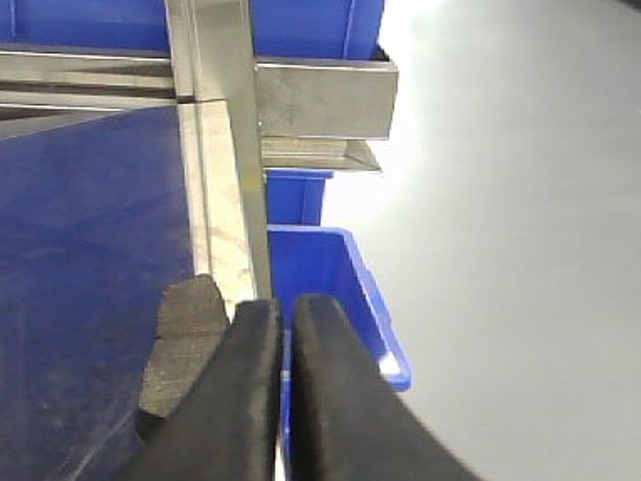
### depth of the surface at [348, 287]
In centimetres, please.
About 124.3 centimetres from the camera.

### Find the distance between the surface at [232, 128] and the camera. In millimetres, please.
Somewhere near 661 millimetres.

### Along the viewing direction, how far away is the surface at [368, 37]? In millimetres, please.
The surface at [368, 37] sits about 741 millimetres away.

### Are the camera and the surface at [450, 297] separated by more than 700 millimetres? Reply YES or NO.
YES.

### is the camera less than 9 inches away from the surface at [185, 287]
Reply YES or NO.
NO.

